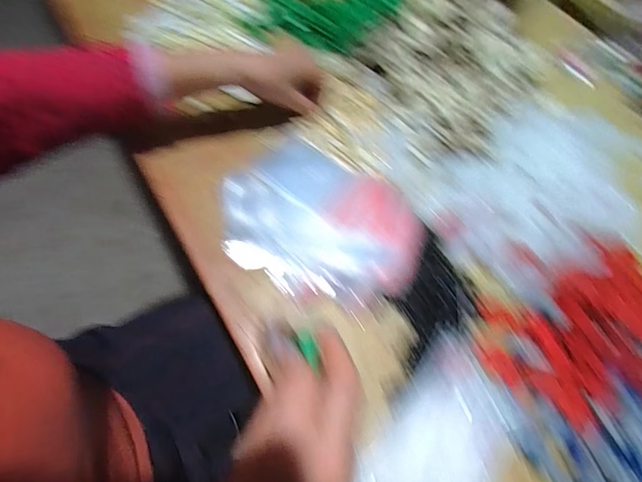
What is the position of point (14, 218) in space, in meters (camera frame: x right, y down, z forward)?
(-0.934, -0.070, 1.037)

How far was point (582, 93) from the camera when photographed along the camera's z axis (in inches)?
21.26

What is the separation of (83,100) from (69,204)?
95.2 centimetres

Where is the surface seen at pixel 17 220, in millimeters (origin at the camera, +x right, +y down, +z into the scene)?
(-926, -63, 1039)

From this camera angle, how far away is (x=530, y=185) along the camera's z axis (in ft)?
1.41

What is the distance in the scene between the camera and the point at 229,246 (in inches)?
14.79

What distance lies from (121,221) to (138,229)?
5.7 cm

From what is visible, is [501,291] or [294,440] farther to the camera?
[501,291]

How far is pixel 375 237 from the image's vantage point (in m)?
0.39

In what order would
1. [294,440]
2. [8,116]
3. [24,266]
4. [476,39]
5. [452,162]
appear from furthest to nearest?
[24,266] > [476,39] > [452,162] > [8,116] > [294,440]

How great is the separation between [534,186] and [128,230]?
115.2 centimetres

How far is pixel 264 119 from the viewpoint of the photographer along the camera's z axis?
0.45 m

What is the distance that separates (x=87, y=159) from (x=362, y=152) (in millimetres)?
1008

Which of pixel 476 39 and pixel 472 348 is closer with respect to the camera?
pixel 472 348

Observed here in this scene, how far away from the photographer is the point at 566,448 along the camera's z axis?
0.32 metres

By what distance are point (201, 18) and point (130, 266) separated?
2.896 ft

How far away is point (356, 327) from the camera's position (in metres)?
0.36

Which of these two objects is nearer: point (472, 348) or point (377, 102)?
point (472, 348)

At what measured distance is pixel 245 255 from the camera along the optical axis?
37.1 centimetres

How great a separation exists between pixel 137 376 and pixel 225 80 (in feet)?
1.15

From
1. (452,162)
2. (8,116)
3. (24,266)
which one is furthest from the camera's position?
(24,266)

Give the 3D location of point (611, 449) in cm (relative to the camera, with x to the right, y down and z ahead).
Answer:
(25.9, 18.5, 31.4)

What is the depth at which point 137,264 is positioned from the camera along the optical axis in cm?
114.1
